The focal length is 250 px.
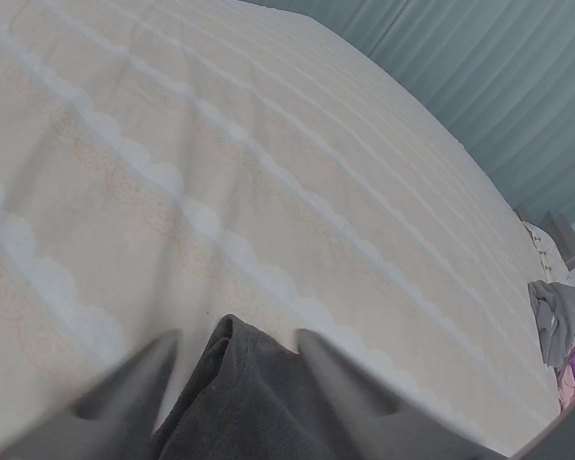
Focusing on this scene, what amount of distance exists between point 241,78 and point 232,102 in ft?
0.195

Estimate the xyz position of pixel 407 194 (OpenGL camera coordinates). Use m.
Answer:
(0.147, 0.041, -0.295)

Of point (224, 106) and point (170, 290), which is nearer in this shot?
point (170, 290)

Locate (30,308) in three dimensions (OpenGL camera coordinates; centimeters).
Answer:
(-9.7, -3.3, -6.4)

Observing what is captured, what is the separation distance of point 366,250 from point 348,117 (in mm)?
214

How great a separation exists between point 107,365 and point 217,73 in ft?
0.829

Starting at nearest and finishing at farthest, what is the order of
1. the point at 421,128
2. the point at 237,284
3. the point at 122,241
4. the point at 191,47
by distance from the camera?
the point at 122,241, the point at 237,284, the point at 191,47, the point at 421,128

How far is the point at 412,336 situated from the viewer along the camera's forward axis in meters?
0.176

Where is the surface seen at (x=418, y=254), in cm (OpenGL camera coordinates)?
(12.8, -2.5, -23.8)

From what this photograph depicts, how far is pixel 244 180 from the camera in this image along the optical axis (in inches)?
6.27

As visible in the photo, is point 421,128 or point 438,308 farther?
point 421,128

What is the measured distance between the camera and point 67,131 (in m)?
0.102

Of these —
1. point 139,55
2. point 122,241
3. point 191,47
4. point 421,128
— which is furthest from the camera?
point 421,128

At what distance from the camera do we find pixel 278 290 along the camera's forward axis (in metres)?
0.133

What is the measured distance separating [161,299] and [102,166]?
0.257 feet

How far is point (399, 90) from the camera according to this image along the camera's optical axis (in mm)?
842

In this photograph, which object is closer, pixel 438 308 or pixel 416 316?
pixel 416 316

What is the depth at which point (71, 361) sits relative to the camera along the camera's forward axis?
6.6cm

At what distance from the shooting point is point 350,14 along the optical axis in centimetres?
108.4

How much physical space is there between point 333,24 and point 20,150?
5.196 feet

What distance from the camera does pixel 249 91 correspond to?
8.91 inches

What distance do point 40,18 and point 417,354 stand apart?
0.468 metres

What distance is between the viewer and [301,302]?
13.8 centimetres
